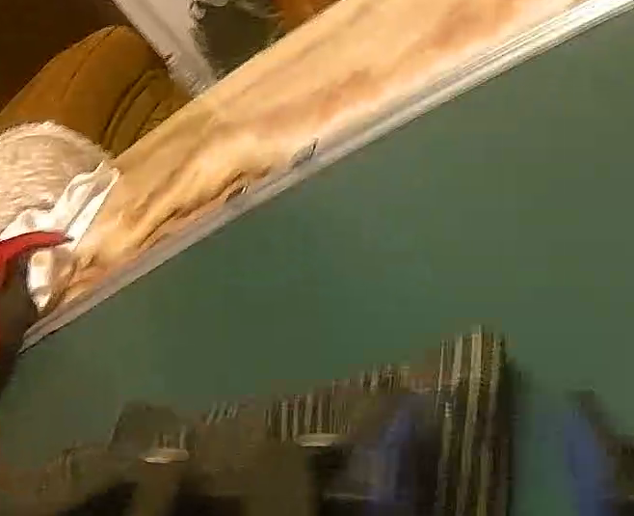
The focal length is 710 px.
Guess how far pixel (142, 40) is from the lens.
~163.0cm

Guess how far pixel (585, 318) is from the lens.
~20.6cm

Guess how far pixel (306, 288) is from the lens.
~31.4cm

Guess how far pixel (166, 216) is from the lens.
~53.1cm

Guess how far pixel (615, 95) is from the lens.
~28.3cm

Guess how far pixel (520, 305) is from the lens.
~22.7cm

